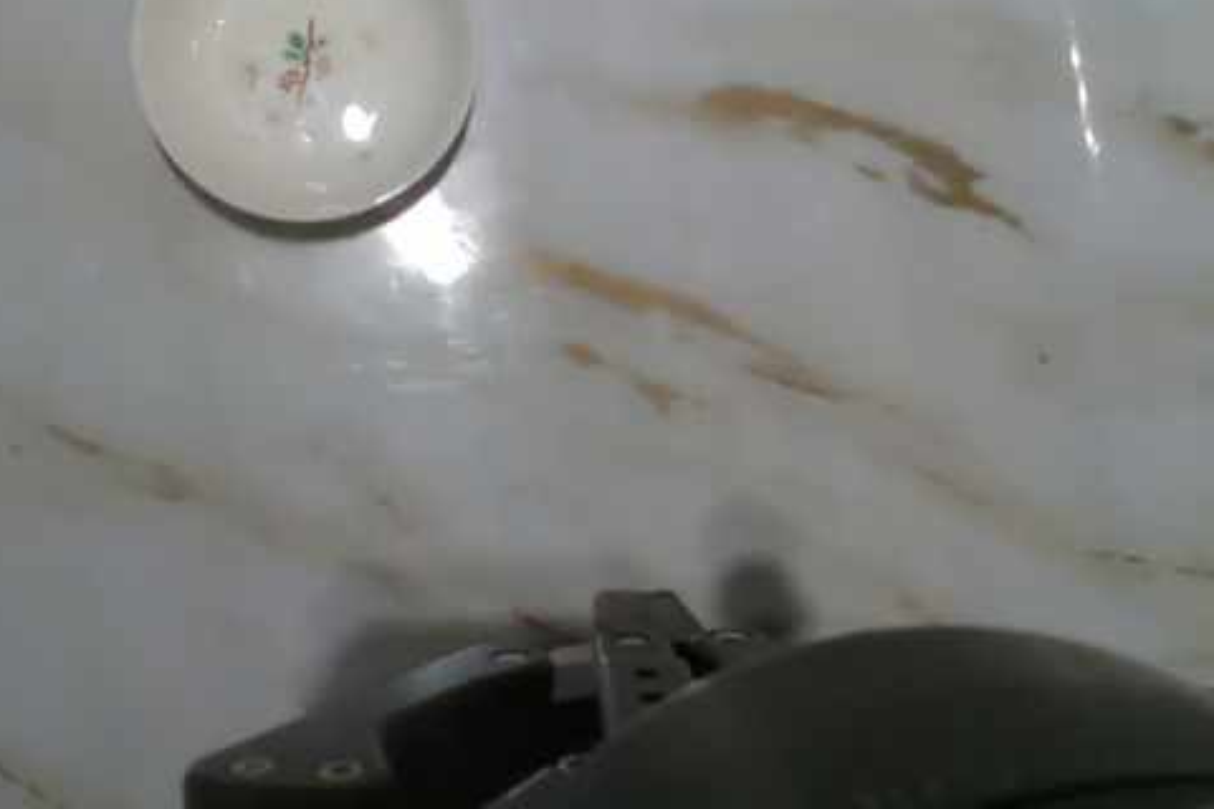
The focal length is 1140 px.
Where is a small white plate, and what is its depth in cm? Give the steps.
Position in the image: (307, 54)
Opposite edges: (135, 60), (476, 60)
Span in pixels = 476 - 135 = 341 px
True span: about 10.1 cm
Depth = focal length * true span / span in pixels = 1140 * 10.1 / 341 = 33.8 cm
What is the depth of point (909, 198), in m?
0.36
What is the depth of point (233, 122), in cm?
34.9
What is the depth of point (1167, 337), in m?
0.36
